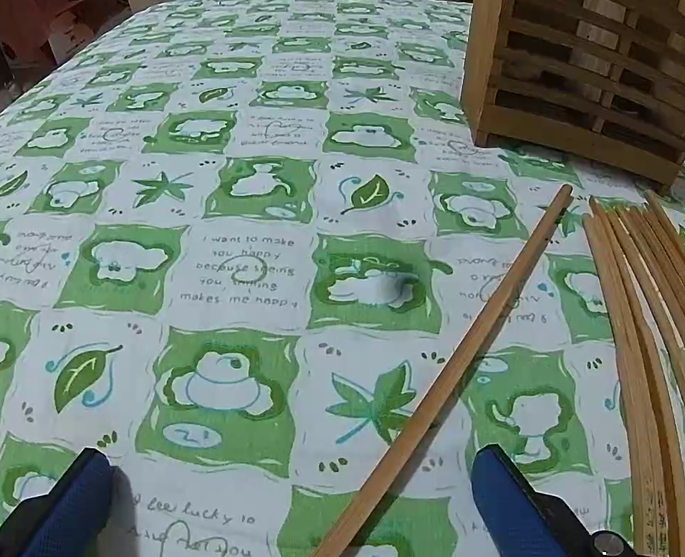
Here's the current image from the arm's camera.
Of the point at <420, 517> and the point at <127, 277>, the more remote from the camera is the point at <127, 277>.
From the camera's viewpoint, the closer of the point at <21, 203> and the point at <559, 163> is the point at <21, 203>.
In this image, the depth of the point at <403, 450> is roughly 4.3 inches.
